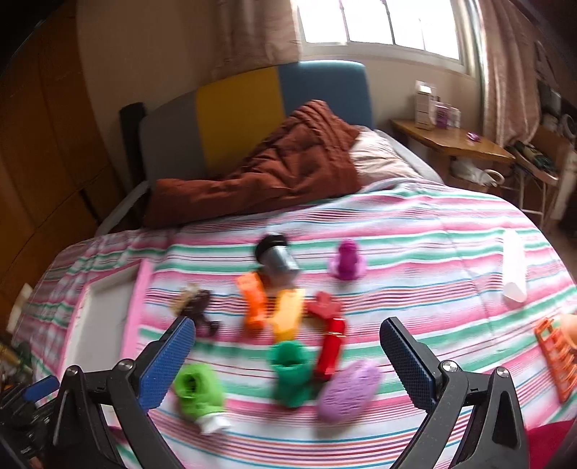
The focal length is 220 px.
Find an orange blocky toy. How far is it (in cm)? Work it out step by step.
Pixel: (287, 315)
Edges: (274, 311), (301, 318)
Apparent size = sqrt((301 - 274)^2 + (318 - 311)^2) = 28 px
Physical size ≈ 3.1 cm
Depth = focal length * physical size / apparent size = 220 * 3.1 / 28 = 24.4 cm
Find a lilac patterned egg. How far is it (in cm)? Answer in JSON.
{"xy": [347, 394], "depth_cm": 15.8}
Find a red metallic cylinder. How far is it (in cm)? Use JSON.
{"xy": [333, 339], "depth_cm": 20.8}
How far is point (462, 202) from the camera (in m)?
0.37
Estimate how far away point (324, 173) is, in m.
0.42
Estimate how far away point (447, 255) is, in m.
0.28
